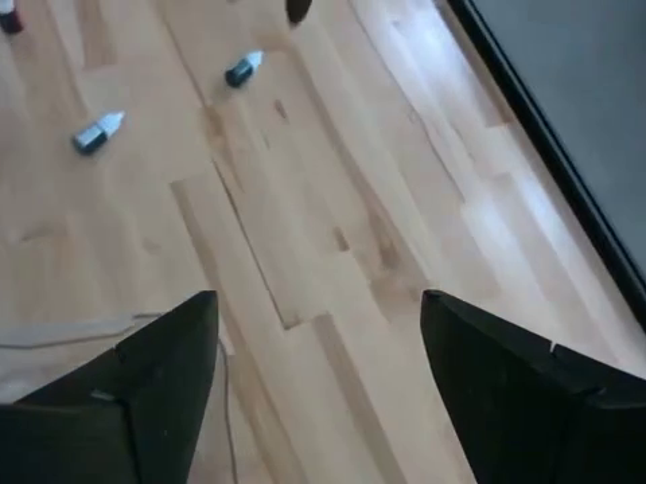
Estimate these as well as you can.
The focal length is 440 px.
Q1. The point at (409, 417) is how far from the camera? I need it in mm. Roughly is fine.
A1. About 376 millimeters.

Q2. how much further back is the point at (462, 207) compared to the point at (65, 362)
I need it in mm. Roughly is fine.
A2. About 161 millimeters.

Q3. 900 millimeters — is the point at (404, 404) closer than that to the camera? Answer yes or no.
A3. Yes.

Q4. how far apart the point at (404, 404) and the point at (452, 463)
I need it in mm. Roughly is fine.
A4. About 63 millimeters.

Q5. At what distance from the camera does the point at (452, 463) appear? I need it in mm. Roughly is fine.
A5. About 375 millimeters.

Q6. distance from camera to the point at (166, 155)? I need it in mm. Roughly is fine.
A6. About 378 millimeters.

